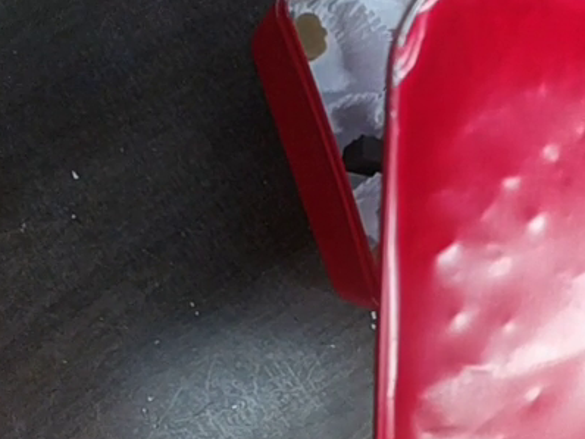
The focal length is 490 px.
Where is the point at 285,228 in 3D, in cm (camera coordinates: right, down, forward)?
(-0.4, 0.5, 28.1)

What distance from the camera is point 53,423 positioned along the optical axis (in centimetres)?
23.8

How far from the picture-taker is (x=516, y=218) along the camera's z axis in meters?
0.107

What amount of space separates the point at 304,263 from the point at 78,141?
14.4cm

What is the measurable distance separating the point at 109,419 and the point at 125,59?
19.6 centimetres

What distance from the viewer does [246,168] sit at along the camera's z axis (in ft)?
0.901

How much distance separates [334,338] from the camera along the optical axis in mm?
288

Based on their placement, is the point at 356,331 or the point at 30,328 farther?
the point at 356,331

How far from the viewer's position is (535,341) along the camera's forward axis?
0.346 ft

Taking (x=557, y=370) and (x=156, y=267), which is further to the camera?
(x=156, y=267)

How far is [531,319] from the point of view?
10.6 cm

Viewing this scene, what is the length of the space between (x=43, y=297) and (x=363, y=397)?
0.648 ft

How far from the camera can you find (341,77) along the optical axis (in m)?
0.281

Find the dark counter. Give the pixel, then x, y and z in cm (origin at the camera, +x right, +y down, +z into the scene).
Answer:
(78,232), at (-11.4, 0.6, 24.7)

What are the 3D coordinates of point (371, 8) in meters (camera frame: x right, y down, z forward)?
(0.045, -0.129, 0.279)

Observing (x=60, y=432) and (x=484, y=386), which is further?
(x=60, y=432)

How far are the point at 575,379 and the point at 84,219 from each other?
234 millimetres

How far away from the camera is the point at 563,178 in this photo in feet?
0.348
